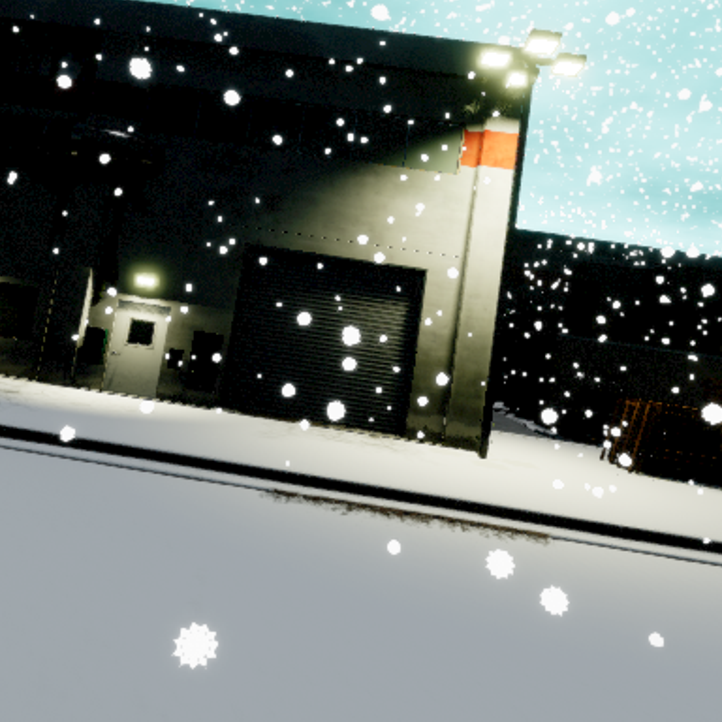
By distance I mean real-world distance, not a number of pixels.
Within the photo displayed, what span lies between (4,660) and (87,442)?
20.0 ft

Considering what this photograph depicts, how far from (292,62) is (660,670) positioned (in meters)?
15.8

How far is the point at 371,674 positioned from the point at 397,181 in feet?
44.1

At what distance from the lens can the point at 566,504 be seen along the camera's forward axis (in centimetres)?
1084

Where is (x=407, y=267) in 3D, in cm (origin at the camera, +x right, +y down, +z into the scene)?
(123, -260, 1617)

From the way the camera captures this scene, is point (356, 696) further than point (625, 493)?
No

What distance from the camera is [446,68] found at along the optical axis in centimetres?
1577

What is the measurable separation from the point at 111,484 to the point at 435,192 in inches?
445

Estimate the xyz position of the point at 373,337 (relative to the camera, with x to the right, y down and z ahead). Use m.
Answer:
(0.32, -0.73, 16.57)

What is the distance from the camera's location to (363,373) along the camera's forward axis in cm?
1660

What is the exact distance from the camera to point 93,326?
53.5ft

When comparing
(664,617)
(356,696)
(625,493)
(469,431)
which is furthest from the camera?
(469,431)

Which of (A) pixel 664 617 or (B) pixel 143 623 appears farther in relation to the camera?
(A) pixel 664 617

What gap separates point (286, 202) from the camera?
1616cm

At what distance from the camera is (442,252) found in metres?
16.2

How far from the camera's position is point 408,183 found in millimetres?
16137

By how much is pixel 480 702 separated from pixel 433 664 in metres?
0.53

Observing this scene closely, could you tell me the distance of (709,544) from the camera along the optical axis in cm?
994

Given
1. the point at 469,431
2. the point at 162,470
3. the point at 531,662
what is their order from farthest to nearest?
the point at 469,431 > the point at 162,470 > the point at 531,662

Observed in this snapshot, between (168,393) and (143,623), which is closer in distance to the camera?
(143,623)

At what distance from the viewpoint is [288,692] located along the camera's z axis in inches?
175

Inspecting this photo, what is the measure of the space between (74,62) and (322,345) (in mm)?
10804

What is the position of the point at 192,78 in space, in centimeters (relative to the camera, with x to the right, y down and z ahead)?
(-480, -808, 1606)
